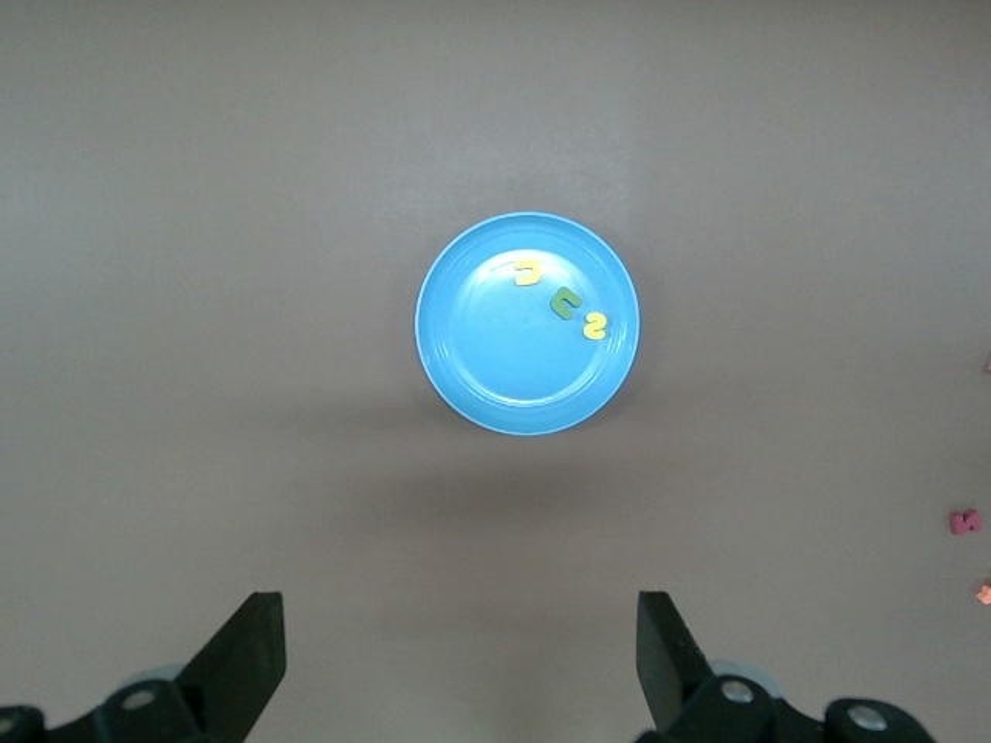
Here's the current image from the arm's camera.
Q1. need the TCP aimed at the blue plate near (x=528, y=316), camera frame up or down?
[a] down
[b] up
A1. [b]

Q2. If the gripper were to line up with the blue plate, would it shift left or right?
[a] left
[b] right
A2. [b]

